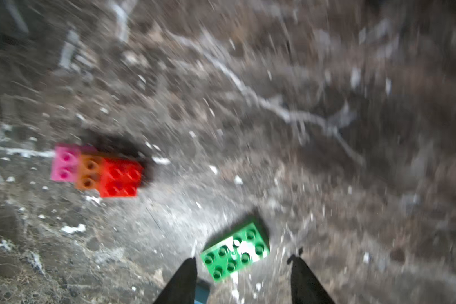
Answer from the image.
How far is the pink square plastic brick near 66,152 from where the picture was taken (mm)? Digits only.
181
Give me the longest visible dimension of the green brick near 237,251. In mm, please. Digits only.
66
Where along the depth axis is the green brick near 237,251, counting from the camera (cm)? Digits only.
19
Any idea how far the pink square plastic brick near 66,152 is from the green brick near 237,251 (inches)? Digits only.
7
